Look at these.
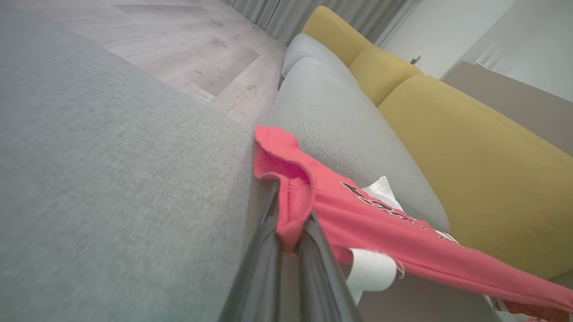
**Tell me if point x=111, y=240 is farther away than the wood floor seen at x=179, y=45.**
No.

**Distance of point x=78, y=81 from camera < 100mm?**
No.

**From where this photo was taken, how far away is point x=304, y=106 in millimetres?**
596mm.

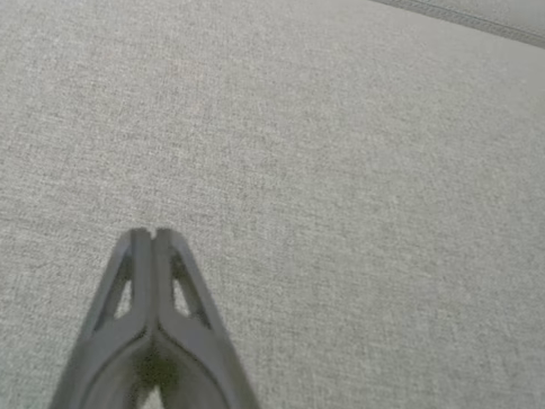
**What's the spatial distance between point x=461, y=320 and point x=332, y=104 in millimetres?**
116mm.

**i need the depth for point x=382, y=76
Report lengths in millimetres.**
311mm.

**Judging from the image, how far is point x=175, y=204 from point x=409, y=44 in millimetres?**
232mm.

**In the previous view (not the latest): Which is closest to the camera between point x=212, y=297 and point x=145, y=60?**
Point x=212, y=297.

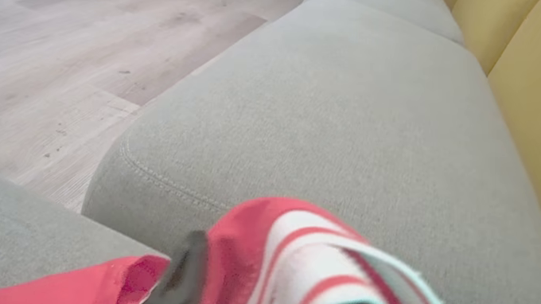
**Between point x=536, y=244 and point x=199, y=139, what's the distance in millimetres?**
409mm.

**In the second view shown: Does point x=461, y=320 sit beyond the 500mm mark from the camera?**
No.

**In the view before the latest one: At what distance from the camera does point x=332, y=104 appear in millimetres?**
272mm.

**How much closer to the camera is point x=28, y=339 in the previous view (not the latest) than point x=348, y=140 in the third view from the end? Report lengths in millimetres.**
388mm.

